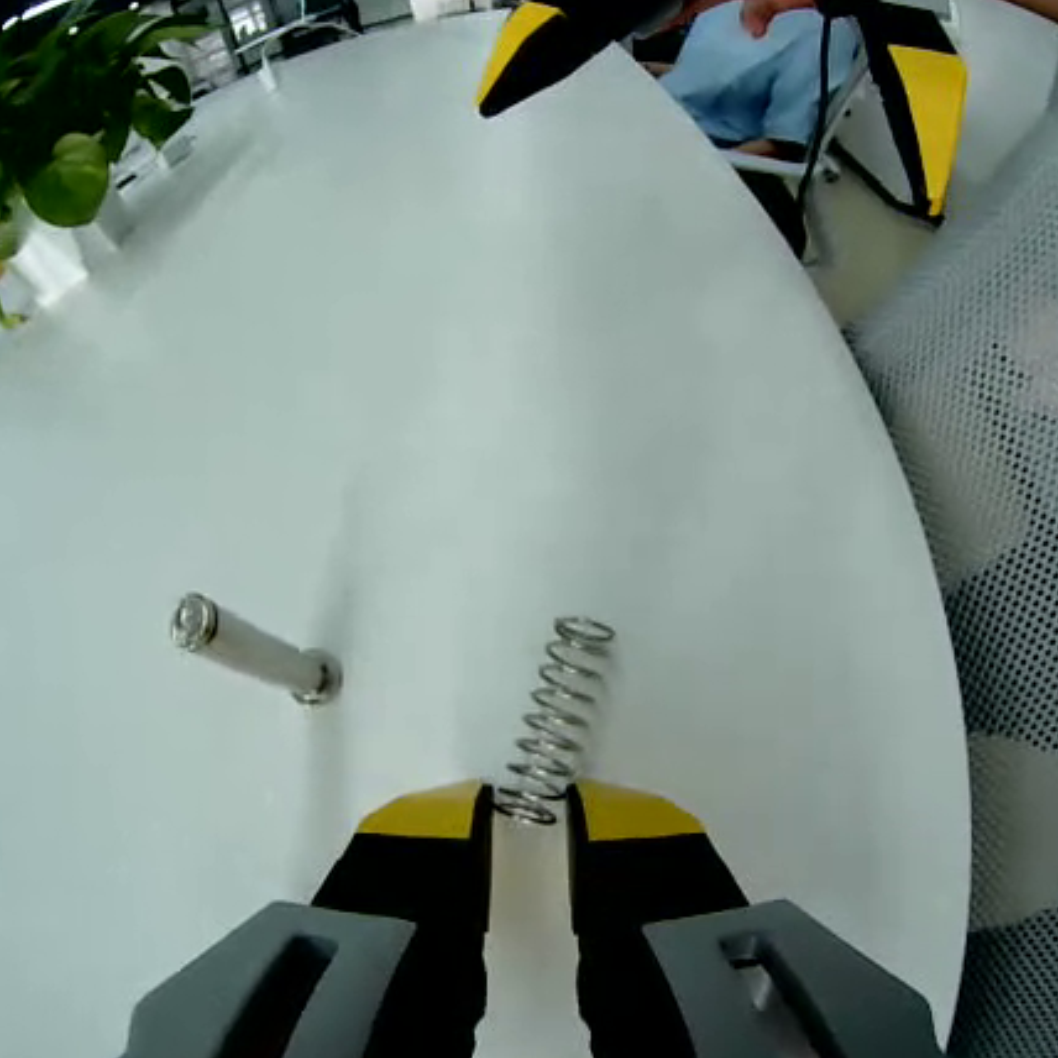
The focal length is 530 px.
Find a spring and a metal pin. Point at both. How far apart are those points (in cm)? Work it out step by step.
Spring: pixel (559, 718), depth ≈ 12.8 cm
Metal pin: pixel (253, 653), depth ≈ 10.3 cm
Offset in the image plane ≈ 7.1 cm
Depth offset = 12.8 - 10.3 = 2.5 cm
Straight-line distance = sqrt(offset in the image plane^2 + depth offset^2) = sqrt(7.1^2 + 2.5^2) = 7.5 cm
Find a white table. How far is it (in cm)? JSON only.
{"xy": [448, 305], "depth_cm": 19.7}
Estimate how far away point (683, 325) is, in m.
0.180
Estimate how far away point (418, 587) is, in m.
0.148
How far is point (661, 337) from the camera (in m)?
0.178
